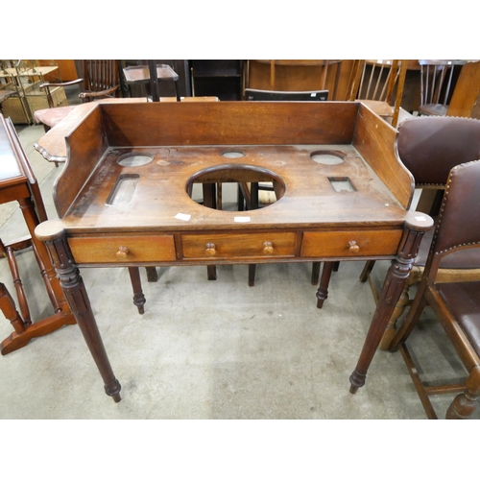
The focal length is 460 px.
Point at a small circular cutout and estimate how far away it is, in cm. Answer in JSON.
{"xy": [134, 159], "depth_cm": 143.9}
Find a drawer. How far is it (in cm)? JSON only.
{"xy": [238, 245], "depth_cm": 120.3}
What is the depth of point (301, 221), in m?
1.172
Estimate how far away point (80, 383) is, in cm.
155.2
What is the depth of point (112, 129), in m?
1.464
